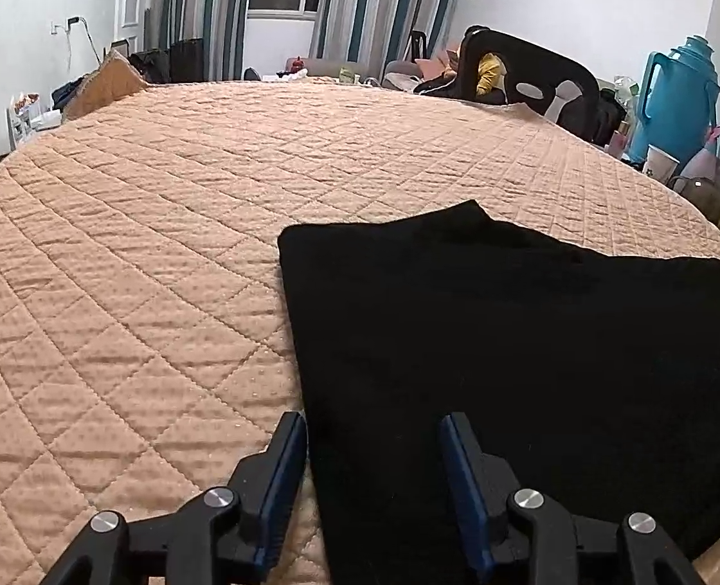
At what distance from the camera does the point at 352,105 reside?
50.2 centimetres

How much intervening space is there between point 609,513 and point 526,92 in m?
0.897

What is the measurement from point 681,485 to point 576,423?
0.058 m

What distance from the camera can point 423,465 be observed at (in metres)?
0.117

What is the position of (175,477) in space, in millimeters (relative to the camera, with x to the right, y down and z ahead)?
(-59, 58, 106)

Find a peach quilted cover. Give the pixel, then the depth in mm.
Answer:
(118, 276), 174 mm

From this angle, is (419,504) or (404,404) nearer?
(419,504)

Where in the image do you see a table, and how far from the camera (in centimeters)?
[108,305], 15.8 centimeters

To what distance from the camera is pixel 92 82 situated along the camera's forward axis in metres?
0.428

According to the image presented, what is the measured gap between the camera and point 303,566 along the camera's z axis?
0.091 m

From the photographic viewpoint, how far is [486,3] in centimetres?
309.1

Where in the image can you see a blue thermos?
[679, 94]

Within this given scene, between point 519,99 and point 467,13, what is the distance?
3.791 meters

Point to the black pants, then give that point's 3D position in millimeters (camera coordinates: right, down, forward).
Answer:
[537,365], at (75, 30, 152)

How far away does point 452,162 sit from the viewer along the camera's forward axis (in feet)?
1.207

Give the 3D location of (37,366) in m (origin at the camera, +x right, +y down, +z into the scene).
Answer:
(-0.137, 0.028, 0.124)

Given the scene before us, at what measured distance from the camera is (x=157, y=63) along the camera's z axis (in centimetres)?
280.0

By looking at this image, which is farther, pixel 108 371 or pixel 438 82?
pixel 438 82

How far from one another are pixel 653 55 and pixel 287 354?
2.935ft

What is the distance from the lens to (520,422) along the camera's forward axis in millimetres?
131

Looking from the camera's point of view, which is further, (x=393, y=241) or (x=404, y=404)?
(x=393, y=241)
